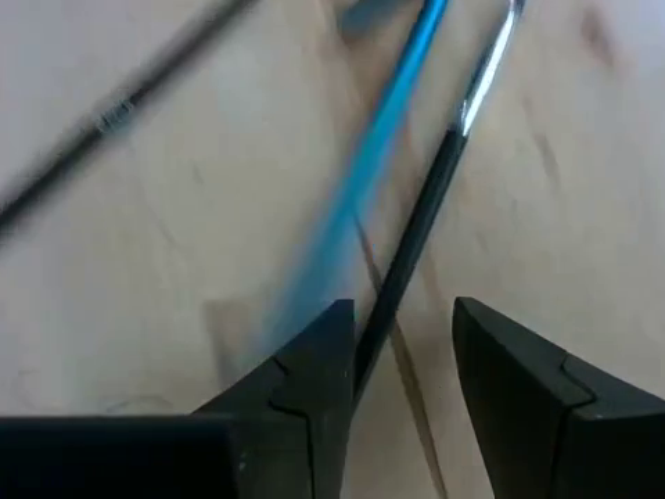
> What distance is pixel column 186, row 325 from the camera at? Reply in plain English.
The camera is 12.1 cm from pixel column 186, row 325.
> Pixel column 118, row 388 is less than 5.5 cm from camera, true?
no
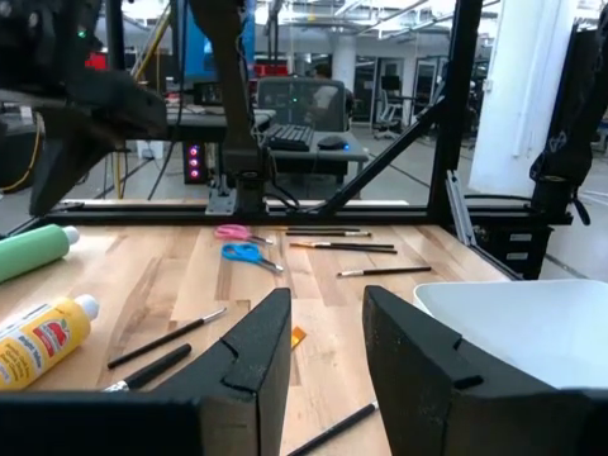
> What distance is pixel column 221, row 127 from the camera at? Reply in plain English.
The camera is 116.6 cm from pixel column 221, row 127.
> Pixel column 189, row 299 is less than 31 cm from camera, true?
no
